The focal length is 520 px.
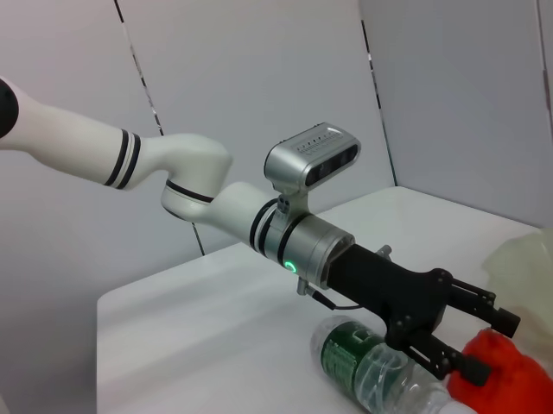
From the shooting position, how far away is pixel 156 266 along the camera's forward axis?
0.936 meters

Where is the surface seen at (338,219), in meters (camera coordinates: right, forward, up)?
(0.101, 0.945, -0.020)

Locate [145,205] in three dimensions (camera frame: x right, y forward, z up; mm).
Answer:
(-236, 908, 4)

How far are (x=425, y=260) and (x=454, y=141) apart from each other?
221 mm

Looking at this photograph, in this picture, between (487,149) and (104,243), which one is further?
(104,243)

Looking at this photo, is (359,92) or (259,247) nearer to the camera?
(259,247)

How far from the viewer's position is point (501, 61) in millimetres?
666

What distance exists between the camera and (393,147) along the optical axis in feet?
3.303

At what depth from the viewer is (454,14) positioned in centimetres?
71.7

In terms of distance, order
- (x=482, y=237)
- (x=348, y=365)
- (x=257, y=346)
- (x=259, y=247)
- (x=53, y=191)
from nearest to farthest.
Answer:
(x=348, y=365) → (x=259, y=247) → (x=257, y=346) → (x=482, y=237) → (x=53, y=191)

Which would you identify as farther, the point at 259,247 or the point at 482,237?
the point at 482,237

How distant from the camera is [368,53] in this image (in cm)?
96.8

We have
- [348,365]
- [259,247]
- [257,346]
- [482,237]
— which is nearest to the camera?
[348,365]

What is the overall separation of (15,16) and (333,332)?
0.672 m

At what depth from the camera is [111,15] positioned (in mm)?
827

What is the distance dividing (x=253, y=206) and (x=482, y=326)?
0.265 m

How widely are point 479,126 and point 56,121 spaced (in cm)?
55.5

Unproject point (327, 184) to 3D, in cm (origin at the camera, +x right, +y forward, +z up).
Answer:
(8.8, 100.9, 4.7)

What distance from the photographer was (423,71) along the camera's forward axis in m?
0.827

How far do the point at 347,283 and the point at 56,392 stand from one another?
70.0 cm

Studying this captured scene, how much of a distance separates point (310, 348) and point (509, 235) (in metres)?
0.351

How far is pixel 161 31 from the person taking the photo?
0.857 metres

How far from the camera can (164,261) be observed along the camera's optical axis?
939 mm
